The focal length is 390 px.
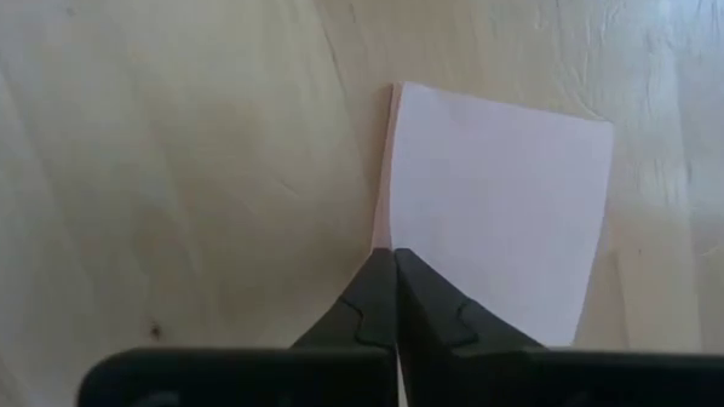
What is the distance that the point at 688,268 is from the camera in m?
0.185

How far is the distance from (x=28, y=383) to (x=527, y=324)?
153mm

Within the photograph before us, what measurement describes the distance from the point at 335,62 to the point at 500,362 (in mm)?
89

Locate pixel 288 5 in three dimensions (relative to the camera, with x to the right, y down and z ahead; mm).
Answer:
(-19, -51, 101)

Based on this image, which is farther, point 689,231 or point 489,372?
point 689,231

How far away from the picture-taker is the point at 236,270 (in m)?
0.106

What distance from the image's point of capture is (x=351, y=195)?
0.378 ft

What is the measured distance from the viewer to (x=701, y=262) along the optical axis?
0.617 feet

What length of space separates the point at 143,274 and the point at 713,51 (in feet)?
0.757

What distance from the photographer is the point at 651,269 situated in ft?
0.573

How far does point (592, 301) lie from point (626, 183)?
0.162 ft

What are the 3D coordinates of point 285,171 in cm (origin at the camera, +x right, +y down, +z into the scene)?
(-2.1, -0.9, 10.7)

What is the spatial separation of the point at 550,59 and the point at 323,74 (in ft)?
0.268

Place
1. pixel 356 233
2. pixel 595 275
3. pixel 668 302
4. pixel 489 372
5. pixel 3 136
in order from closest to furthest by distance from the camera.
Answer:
pixel 489 372
pixel 3 136
pixel 356 233
pixel 595 275
pixel 668 302

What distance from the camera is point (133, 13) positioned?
8.8 cm

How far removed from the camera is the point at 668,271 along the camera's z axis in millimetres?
180

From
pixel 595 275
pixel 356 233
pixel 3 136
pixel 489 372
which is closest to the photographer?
pixel 489 372

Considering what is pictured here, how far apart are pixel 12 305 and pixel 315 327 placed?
0.078 metres

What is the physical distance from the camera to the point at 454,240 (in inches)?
5.06

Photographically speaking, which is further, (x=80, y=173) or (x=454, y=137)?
(x=454, y=137)

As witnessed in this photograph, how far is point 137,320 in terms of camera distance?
0.099 m

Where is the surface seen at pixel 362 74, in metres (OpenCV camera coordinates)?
(0.000, -0.036, 0.111)

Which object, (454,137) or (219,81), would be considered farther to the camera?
(454,137)
